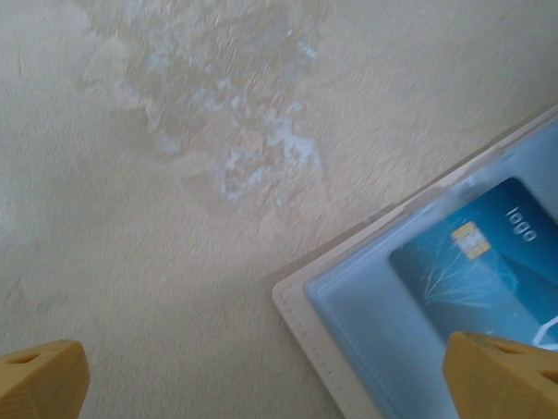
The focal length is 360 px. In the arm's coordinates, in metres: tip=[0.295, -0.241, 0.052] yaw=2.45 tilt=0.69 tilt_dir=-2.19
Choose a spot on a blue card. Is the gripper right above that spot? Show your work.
Blue card: pixel (479, 272)
Spot straight below the gripper: (267, 338)
Error right in the picture ~ 0.073 m
Error up in the picture ~ 0.024 m
Picture right, in the arm's axes = (cos(yaw), sin(yaw)) = (cos(2.45), sin(2.45)) = (-0.770, 0.638)
Picture up, in the arm's axes = (-sin(yaw), cos(yaw)) = (-0.638, -0.770)
Move = error right * picture right + error up * picture up = 0.073 * (-0.770, 0.638) + 0.024 * (-0.638, -0.770) = (-0.072, 0.028) m
New position = tip + move = (0.295, -0.241) + (-0.072, 0.028) = (0.223, -0.213) m
Length of the move = sqrt((-0.072)**2 + 0.028**2) = 0.077 m
Lined up (within 0.02 m)? 0.077 >= 0.02, so no
